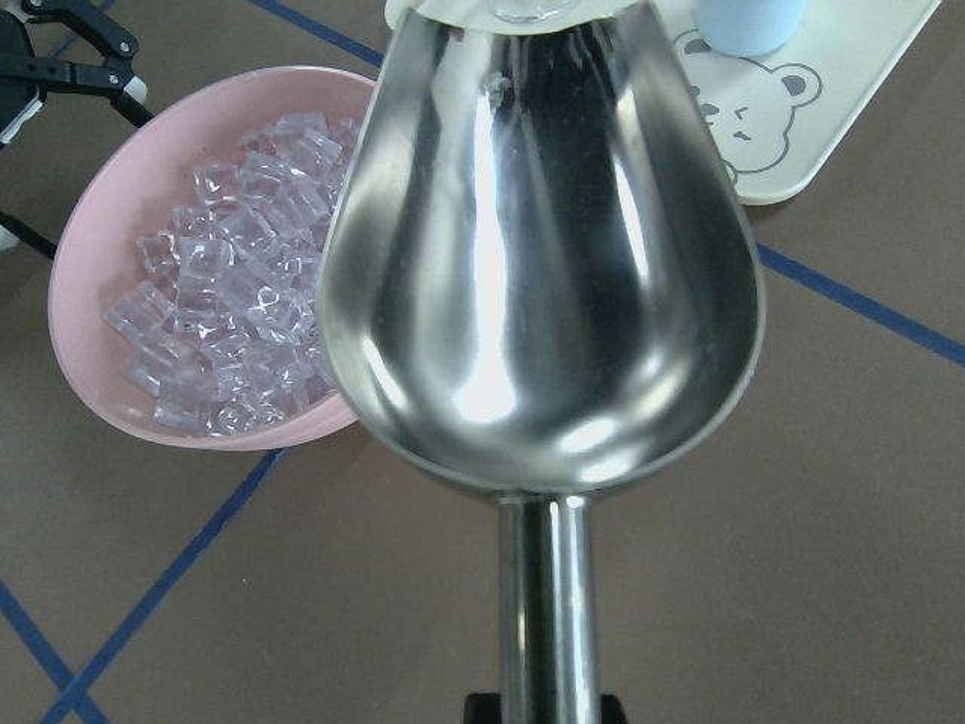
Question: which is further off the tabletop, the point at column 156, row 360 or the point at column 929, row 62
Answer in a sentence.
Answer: The point at column 156, row 360 is higher.

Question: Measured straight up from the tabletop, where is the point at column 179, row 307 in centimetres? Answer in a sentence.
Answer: Its height is 6.1 cm.

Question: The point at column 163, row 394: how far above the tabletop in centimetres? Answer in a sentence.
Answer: It's 6.4 cm up.

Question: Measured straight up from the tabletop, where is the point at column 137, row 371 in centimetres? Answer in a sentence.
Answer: Its height is 6.3 cm.

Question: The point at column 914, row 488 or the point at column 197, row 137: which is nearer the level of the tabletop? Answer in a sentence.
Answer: The point at column 914, row 488 is lower.

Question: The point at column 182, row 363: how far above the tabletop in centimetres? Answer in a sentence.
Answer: It's 6.0 cm up.

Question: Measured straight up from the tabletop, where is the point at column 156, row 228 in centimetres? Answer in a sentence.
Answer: Its height is 5.9 cm.

